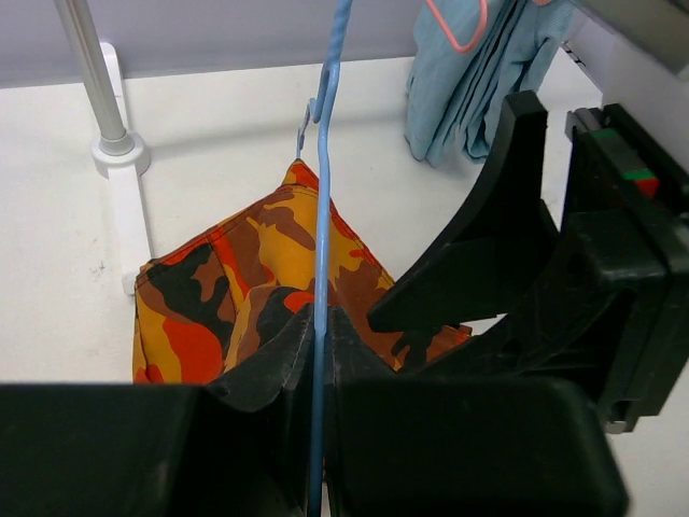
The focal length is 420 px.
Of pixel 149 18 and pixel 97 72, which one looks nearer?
pixel 97 72

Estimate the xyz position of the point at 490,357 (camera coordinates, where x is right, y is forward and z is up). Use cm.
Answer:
(4.6, 12.8, -2.8)

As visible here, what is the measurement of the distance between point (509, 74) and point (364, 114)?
25.9cm

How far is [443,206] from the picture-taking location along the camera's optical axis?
53.6 centimetres

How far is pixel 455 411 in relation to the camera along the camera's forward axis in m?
0.032

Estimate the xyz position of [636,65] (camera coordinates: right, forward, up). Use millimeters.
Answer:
(85, 119, 57)

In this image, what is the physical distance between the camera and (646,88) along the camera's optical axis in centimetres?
11.6

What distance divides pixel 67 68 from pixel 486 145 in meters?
0.549

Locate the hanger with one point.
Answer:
(324, 194)

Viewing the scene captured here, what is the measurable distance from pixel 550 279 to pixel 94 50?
421 mm

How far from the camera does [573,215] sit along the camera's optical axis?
0.104m

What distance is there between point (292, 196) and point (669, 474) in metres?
0.449

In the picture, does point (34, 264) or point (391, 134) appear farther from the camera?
point (391, 134)

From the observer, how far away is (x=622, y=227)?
0.097 m

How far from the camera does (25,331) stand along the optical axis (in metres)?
0.378

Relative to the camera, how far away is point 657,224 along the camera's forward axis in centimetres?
9.3

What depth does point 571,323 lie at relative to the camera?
0.102m

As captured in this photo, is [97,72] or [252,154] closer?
[97,72]
